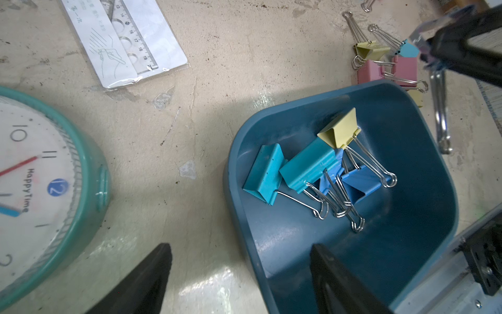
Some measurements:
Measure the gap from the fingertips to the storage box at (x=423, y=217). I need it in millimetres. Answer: 240
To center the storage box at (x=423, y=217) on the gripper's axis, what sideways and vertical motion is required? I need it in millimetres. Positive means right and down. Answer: 211, 69
